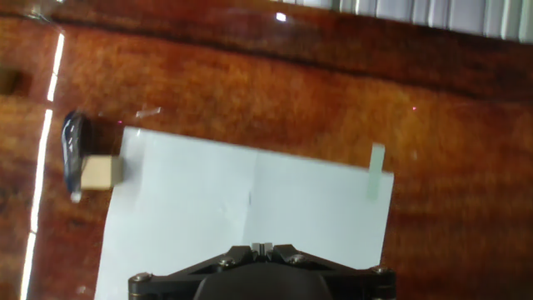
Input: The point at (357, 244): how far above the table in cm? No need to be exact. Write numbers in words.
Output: zero centimetres
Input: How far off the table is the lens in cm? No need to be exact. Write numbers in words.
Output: forty-one centimetres
